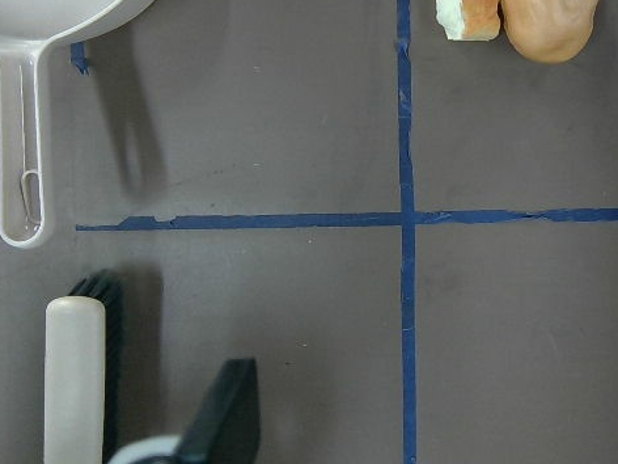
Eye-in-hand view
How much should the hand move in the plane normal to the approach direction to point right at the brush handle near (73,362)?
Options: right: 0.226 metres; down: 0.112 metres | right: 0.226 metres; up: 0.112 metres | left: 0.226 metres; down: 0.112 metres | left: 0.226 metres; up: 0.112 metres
left: 0.226 metres; down: 0.112 metres

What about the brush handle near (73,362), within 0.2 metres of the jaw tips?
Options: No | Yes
No

